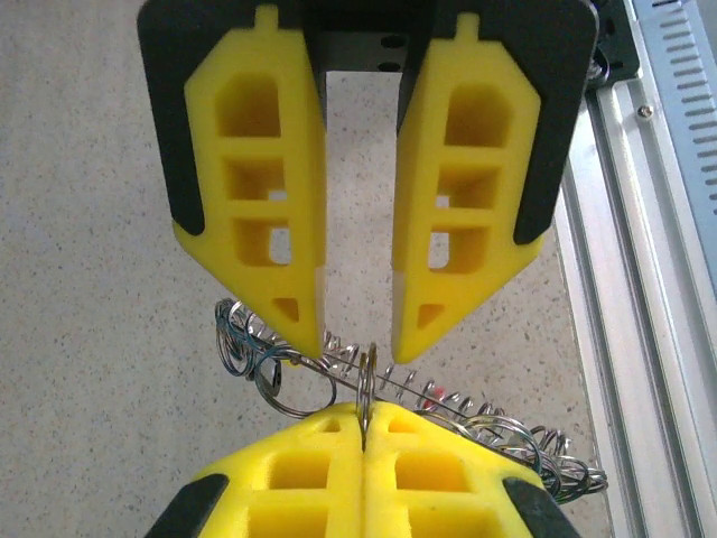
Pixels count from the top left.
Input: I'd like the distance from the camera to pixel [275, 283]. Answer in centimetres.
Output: Estimated at 8 centimetres.
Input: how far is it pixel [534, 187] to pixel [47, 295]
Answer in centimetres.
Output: Roughly 48 centimetres in a straight line.
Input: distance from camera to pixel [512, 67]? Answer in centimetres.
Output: It's roughly 7 centimetres from the lens.
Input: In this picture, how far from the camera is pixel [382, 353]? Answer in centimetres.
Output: I'd estimate 33 centimetres.
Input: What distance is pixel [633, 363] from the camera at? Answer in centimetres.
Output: Roughly 29 centimetres from the viewpoint.
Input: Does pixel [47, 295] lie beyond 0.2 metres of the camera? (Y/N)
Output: Y
